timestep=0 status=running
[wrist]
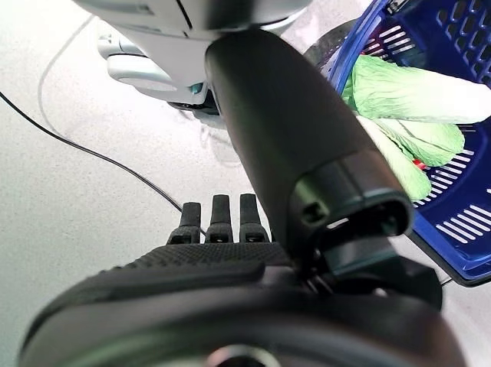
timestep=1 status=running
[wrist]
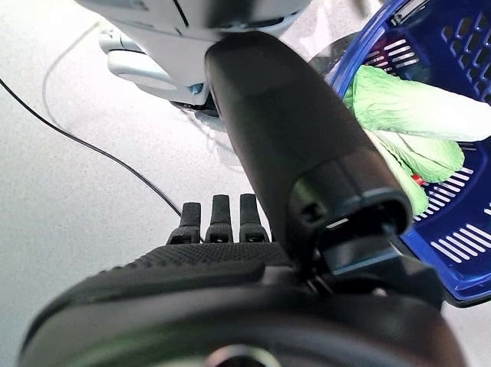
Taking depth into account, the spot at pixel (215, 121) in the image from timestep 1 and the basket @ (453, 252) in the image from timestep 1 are 55.3cm apart.
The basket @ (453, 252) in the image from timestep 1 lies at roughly 41.9cm from the camera.
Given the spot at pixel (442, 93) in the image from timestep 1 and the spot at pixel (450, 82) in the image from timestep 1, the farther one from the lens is the spot at pixel (450, 82) in the image from timestep 1.
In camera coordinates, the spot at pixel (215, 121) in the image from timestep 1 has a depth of 58.4cm.
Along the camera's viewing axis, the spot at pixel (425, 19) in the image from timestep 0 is 38.0cm out.
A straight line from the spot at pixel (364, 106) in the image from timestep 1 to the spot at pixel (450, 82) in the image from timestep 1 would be 22.3cm long.
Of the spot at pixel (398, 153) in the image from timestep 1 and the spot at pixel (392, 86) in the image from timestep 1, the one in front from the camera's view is the spot at pixel (392, 86) in the image from timestep 1.
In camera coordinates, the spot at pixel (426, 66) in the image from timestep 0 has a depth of 44.0cm.
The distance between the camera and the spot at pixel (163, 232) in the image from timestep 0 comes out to 64.3cm.
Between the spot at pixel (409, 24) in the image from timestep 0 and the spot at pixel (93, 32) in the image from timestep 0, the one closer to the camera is the spot at pixel (409, 24) in the image from timestep 0.
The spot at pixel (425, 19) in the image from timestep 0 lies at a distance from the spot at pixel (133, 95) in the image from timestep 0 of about 60.0cm.
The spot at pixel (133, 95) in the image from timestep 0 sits 56.8cm from the camera.
